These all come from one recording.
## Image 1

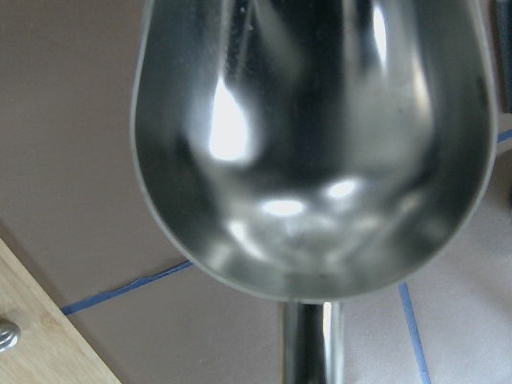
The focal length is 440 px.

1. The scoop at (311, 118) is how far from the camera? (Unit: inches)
about 5.8 inches
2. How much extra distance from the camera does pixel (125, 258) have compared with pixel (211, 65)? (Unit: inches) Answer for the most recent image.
about 10.8 inches
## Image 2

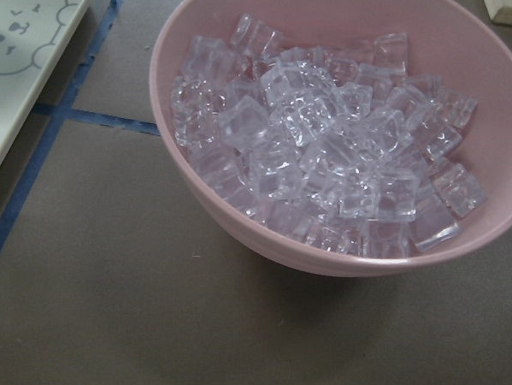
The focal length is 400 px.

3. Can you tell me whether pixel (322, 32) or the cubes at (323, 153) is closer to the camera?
the cubes at (323, 153)
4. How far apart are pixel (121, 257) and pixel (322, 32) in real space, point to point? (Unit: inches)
about 7.9 inches
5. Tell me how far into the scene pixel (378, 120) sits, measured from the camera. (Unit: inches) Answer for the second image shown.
about 9.3 inches
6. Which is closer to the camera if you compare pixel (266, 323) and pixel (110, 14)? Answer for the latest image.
pixel (266, 323)
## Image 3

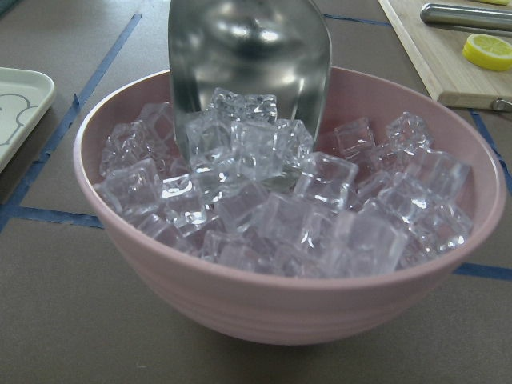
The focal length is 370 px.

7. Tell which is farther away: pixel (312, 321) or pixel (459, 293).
pixel (459, 293)
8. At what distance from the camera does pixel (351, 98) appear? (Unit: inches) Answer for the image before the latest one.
about 9.6 inches
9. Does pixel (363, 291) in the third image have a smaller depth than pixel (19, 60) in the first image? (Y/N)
Y
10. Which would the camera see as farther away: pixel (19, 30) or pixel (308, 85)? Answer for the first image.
pixel (19, 30)
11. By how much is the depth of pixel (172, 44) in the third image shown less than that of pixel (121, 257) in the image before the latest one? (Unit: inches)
1.3 inches
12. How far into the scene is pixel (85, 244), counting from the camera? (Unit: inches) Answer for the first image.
about 16.3 inches
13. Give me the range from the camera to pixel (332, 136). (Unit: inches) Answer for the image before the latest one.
about 8.7 inches
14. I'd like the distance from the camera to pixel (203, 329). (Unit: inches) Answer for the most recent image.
about 8.6 inches
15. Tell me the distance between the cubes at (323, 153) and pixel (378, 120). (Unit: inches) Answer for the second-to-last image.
about 1.9 inches
